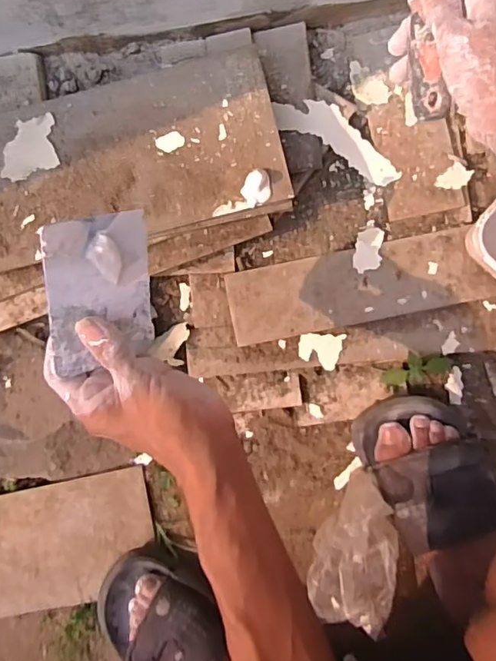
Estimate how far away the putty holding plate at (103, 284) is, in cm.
37.5
